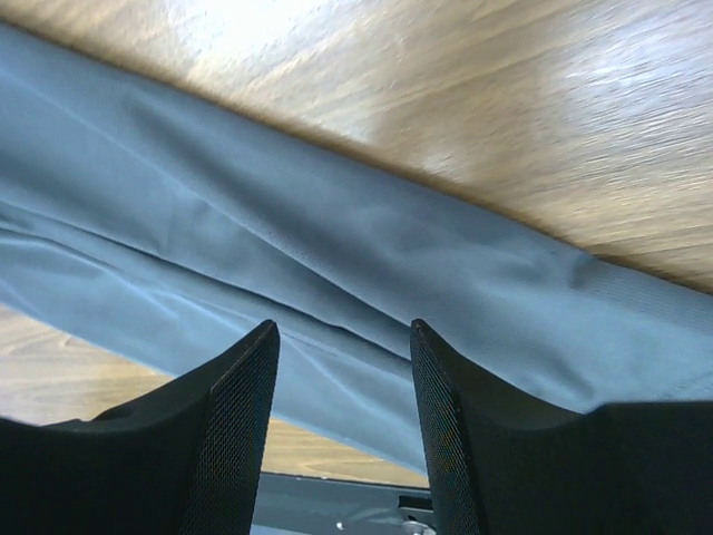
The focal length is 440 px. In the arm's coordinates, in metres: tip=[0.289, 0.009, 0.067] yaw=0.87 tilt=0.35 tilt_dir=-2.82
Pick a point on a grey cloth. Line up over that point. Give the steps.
Grey cloth: at (167, 223)
Spot straight below the gripper: (381, 239)
Error right in the image ≈ -0.112 m
Error up in the image ≈ -0.012 m, ignoring height (the point only appears above the landing spot because of the viewpoint)
Image right, in the arm's axes = (cos(yaw), sin(yaw)) = (cos(0.87), sin(0.87)) = (0.645, 0.764)
Image up, in the arm's axes = (-sin(yaw), cos(yaw)) = (-0.764, 0.645)
Move = error right * image right + error up * image up = -0.112 * (0.645, 0.764) + (-0.012) * (-0.764, 0.645) = (-0.063, -0.093) m
New position = tip + move = (0.289, 0.009) + (-0.063, -0.093) = (0.226, -0.084) m
Length of the move = sqrt((-0.063)^2 + (-0.093)^2) = 0.112 m
Lined up before moving (within 0.02 m)? 0.112 >= 0.02, so no
